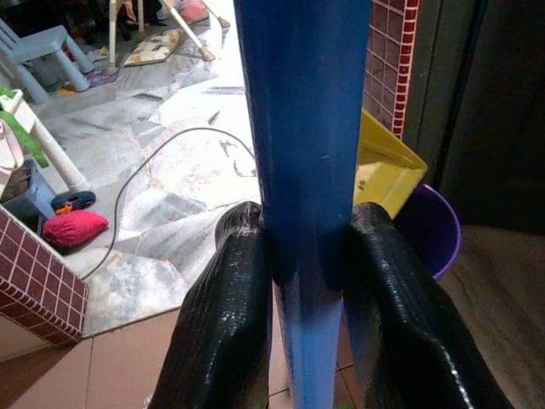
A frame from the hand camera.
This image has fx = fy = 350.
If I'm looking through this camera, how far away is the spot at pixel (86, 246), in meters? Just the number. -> 1.180
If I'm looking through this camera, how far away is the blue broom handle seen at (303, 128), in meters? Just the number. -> 0.065
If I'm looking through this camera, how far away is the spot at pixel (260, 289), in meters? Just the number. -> 0.065
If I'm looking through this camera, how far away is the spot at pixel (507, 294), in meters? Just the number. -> 0.829
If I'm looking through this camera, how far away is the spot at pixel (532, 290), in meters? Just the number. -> 0.823
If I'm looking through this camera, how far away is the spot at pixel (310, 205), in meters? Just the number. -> 0.073
